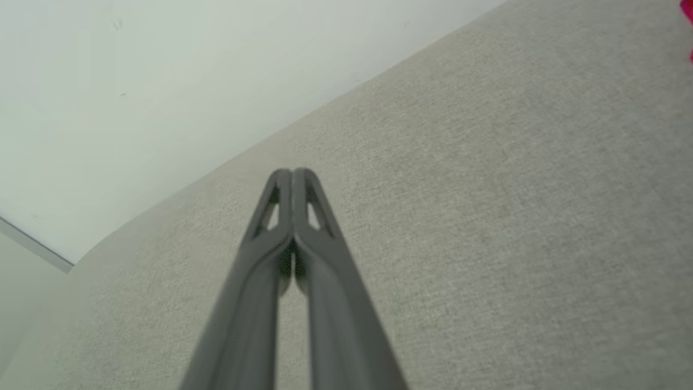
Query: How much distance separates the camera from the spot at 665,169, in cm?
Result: Around 20.6 centimetres.
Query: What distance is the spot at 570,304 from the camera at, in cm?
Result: 19.4 centimetres.
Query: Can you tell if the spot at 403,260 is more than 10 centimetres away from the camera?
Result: Yes.
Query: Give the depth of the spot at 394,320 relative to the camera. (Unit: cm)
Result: Somewhere near 23.2 centimetres.
